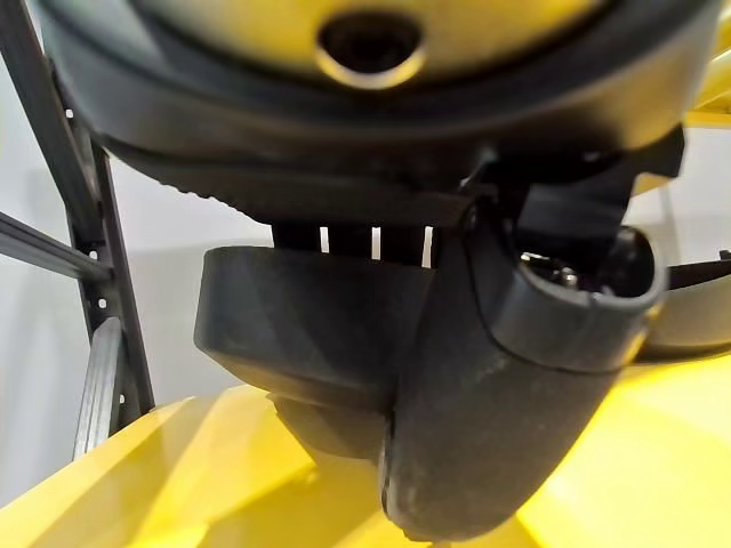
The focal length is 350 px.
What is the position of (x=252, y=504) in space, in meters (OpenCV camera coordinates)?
(-0.047, 0.079, 0.126)

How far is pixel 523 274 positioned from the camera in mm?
57

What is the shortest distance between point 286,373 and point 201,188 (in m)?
0.049

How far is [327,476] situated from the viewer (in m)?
0.132

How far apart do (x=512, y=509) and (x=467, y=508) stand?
0.035 ft

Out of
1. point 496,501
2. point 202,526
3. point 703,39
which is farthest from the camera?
point 202,526

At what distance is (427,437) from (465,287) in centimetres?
3.7

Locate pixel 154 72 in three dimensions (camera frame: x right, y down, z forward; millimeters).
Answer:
(-32, -30, 48)

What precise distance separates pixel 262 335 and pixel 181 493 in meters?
0.097

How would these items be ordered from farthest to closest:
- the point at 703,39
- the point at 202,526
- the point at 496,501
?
the point at 202,526 > the point at 496,501 > the point at 703,39

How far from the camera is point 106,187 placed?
47.1 cm

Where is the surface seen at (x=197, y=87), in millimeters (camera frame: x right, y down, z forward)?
(-26, -29, 49)

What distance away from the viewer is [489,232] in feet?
0.206

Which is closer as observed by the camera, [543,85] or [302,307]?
[543,85]

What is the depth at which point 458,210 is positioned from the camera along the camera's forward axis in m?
0.068

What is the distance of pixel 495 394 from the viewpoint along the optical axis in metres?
0.068

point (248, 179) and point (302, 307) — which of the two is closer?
point (248, 179)

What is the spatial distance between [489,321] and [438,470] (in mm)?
41

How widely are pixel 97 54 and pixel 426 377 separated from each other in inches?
3.06

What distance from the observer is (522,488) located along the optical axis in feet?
0.260

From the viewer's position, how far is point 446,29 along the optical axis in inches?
1.75

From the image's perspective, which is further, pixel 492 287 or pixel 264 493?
pixel 264 493

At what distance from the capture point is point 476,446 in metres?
0.076
